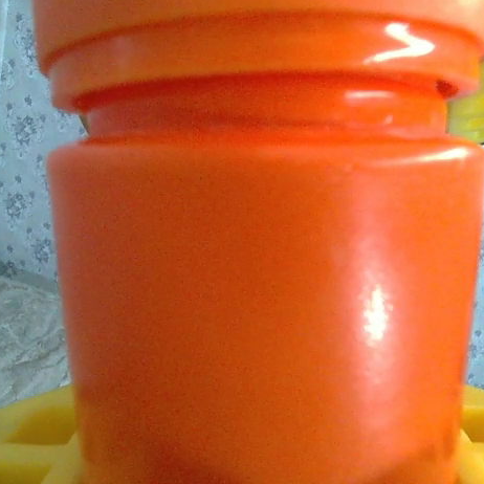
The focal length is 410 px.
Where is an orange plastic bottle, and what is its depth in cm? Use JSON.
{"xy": [269, 201], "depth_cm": 4.2}
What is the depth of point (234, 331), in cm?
4.5
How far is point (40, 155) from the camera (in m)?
0.66
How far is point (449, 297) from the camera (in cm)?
5.1
